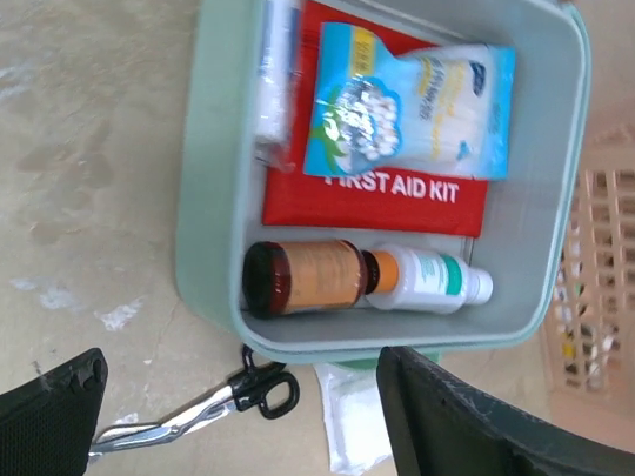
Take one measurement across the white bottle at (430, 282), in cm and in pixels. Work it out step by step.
Physical size ≈ 4.1 cm
Endpoints: (428, 310), (433, 252)
Size in the image = √((433 - 428)² + (310 - 252)²) = 58 px
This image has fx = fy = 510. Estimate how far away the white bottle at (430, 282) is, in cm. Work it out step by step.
Distance = focal length × physical size / size in the image = 510 × 4.1 / 58 = 36.1 cm
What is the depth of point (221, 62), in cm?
25.7
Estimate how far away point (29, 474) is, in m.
0.10
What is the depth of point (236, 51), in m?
0.24
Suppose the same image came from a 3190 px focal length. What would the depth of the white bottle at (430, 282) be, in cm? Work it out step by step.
Distance = focal length × physical size / size in the image = 3190 × 4.1 / 58 = 225.5 cm
